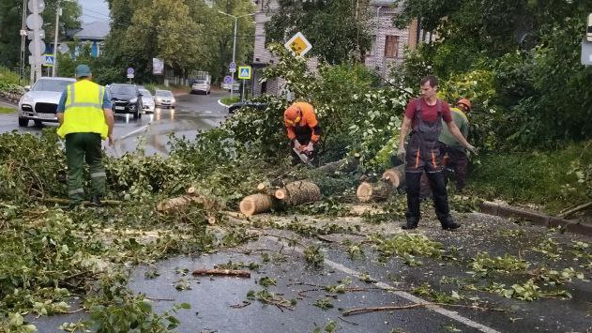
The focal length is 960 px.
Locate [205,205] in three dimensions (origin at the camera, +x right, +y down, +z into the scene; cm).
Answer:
(-101, 44, 1077)

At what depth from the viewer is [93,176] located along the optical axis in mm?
11307

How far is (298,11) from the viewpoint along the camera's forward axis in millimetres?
42026

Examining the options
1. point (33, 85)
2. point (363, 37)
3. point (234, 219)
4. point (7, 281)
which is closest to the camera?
point (7, 281)

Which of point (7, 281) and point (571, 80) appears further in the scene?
point (571, 80)

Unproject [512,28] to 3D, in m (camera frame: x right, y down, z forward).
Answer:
(3.72, -2.39, 17.09)

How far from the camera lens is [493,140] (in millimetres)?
14870

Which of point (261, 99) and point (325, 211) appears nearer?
point (325, 211)

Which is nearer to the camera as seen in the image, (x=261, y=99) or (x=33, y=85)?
(x=261, y=99)

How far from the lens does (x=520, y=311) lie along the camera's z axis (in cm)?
728

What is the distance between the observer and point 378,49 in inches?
2067

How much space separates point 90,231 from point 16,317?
3.98 metres

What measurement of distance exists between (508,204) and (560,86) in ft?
7.50

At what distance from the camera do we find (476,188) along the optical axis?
45.7 feet

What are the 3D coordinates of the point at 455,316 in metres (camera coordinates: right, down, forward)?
(1.12, 1.07, 7.05)

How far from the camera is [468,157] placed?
14.5 metres

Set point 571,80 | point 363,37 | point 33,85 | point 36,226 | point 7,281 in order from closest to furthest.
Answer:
point 7,281, point 36,226, point 571,80, point 33,85, point 363,37

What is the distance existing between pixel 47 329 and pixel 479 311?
10.3ft

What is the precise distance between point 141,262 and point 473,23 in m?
17.4

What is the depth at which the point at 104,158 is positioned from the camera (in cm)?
1220

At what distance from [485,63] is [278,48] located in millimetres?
3848

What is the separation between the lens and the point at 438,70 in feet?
72.9

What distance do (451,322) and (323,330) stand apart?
97 cm
